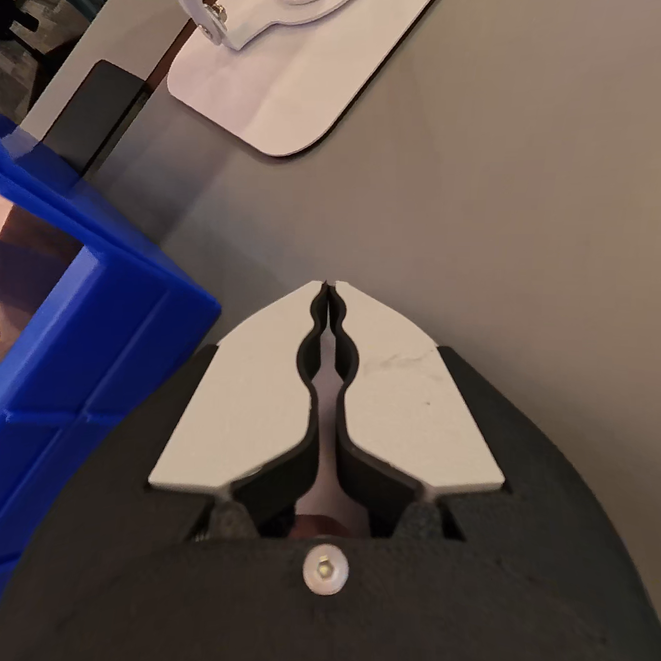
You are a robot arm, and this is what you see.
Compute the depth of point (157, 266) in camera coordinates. It's roughly 0.129 m from the lens.
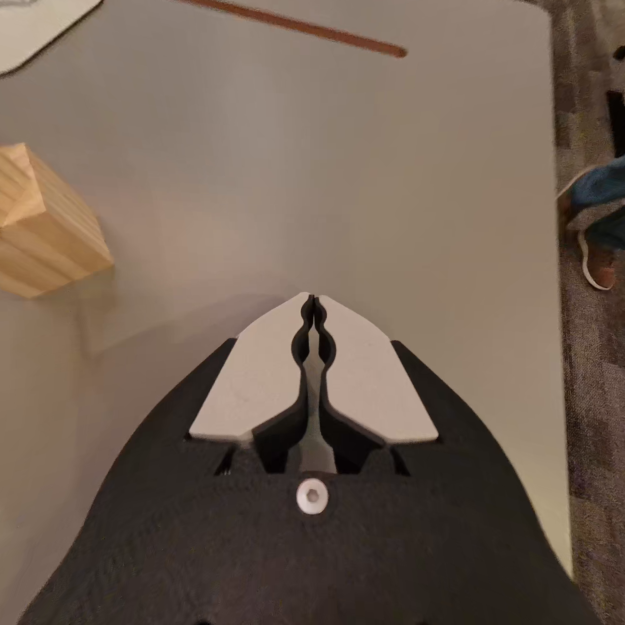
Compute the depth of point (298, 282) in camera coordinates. It's roughly 0.177 m from the lens.
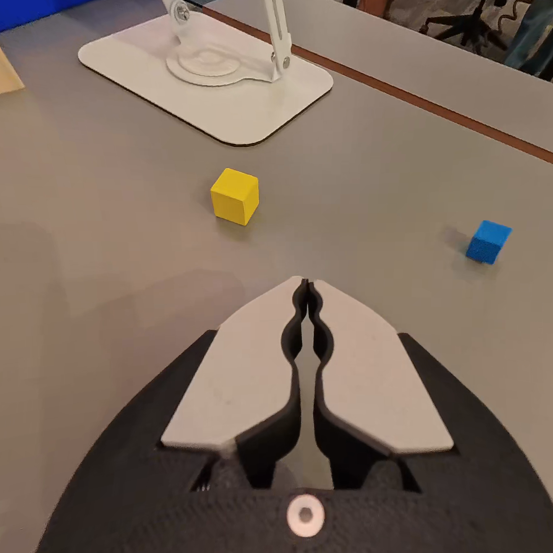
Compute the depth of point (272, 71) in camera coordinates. It's roughly 0.343 m from the lens.
